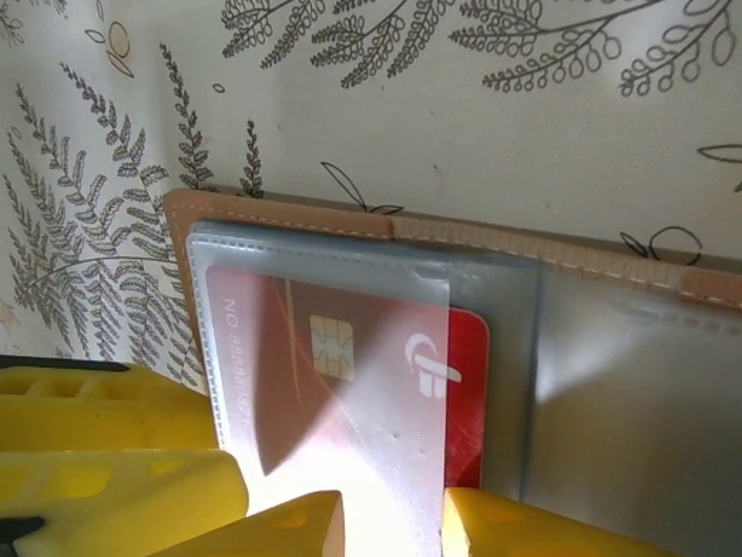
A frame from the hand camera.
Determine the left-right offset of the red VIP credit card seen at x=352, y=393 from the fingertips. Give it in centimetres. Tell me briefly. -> It's 0.8 centimeters left.
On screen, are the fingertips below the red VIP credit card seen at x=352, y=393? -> Yes.
